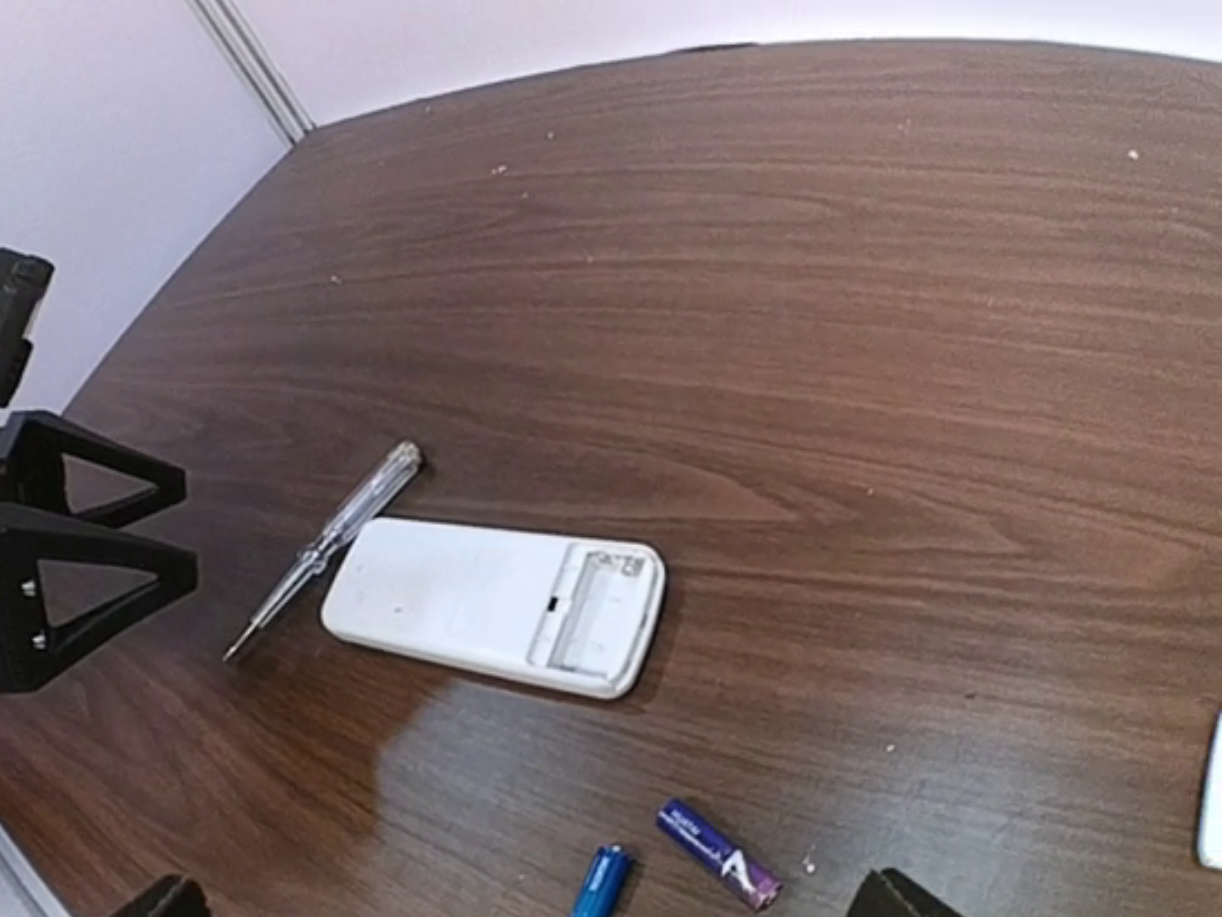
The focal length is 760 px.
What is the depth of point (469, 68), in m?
0.643
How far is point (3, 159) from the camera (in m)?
0.532
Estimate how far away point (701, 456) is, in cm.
28.8
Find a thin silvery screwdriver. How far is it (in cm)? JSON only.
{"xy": [398, 469], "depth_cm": 34.1}
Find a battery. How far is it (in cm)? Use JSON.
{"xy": [609, 866], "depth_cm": 20.6}
